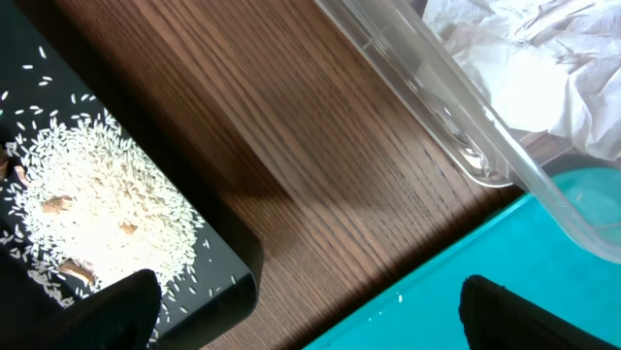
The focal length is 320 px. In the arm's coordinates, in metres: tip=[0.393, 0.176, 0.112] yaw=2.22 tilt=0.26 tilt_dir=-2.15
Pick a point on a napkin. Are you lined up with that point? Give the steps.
Napkin: pixel (543, 68)
Spot straight below the gripper: (326, 190)
Error right in the picture ≈ 0.119 m
Error up in the picture ≈ 0.077 m
Picture right, in the arm's axes = (cos(yaw), sin(yaw)) = (cos(2.22), sin(2.22)) = (-0.605, 0.797)
Picture up, in the arm's axes = (-sin(yaw), cos(yaw)) = (-0.797, -0.605)
Move = error right × picture right + error up × picture up = 0.119 × (-0.605, 0.797) + 0.077 × (-0.797, -0.605) = (-0.133, 0.048) m
Goal = tip + move = (0.393, 0.176) + (-0.133, 0.048) = (0.260, 0.224) m
Length of the move = √((-0.133)² + 0.048²) = 0.141 m
Lined up (within 0.02 m)? 0.141 ≥ 0.02, so no
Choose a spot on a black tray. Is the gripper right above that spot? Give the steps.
Black tray: pixel (209, 247)
Spot straight below the gripper: (326, 190)
Error right in the picture ≈ -0.082 m
Error up in the picture ≈ -0.044 m
Picture right, in the arm's axes = (cos(yaw), sin(yaw)) = (cos(2.22), sin(2.22)) = (-0.605, 0.797)
Picture up, in the arm's axes = (-sin(yaw), cos(yaw)) = (-0.797, -0.605)
Move = error right × picture right + error up × picture up = -0.082 × (-0.605, 0.797) + (-0.044) × (-0.797, -0.605) = (0.085, -0.039) m
Goal = tip + move = (0.393, 0.176) + (0.085, -0.039) = (0.478, 0.137) m
Length of the move = √(0.085² + (-0.039)²) = 0.094 m
Lined up (within 0.02 m)? 0.094 ≥ 0.02, so no
